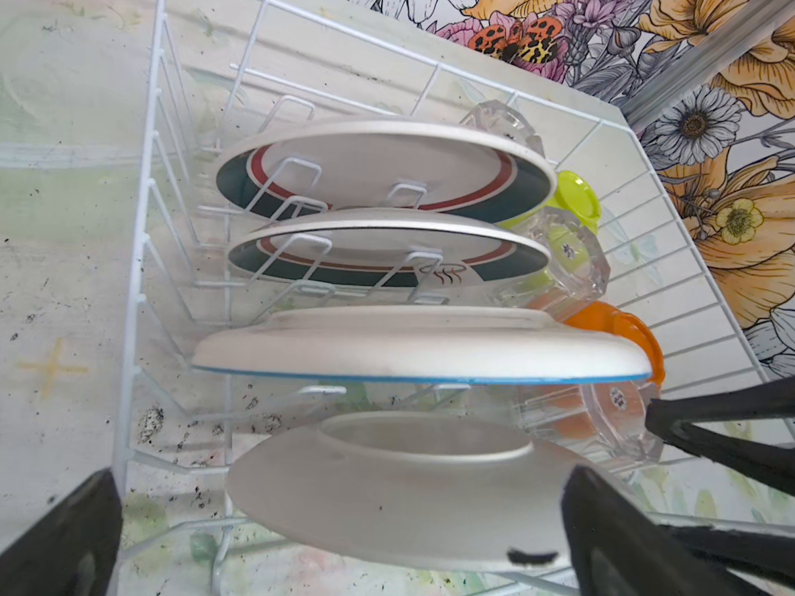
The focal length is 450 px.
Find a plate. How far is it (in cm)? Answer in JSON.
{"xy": [484, 178], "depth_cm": 24.3}
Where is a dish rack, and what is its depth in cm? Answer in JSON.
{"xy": [282, 55], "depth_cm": 45.4}
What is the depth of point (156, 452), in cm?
24.7
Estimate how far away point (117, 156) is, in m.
0.320
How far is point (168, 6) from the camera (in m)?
0.415
